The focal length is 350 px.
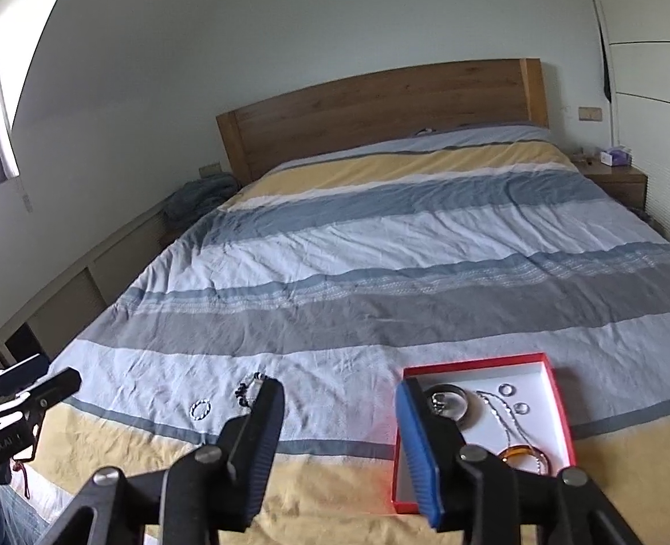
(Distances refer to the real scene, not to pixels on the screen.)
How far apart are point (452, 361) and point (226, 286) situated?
63.0cm

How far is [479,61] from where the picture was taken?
149.0cm

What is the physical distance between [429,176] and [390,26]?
95.0 centimetres

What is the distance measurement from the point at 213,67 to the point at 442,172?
1.49 metres

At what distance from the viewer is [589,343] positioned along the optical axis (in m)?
0.43

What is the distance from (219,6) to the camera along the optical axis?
1.59 metres

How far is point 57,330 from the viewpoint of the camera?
1231mm

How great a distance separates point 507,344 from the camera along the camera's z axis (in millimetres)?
485

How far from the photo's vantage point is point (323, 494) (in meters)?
0.35

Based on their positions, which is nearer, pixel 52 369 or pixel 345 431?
pixel 345 431

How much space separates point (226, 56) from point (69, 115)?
3.165ft

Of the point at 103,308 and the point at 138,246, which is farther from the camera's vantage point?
the point at 138,246

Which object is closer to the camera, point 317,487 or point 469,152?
point 317,487

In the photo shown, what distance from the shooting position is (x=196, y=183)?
6.753 ft

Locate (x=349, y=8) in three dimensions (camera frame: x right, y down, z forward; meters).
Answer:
(0.069, -1.436, 1.517)

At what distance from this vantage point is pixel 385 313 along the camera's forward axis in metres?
0.64

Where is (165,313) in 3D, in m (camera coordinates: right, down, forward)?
(-0.447, 0.102, 0.849)
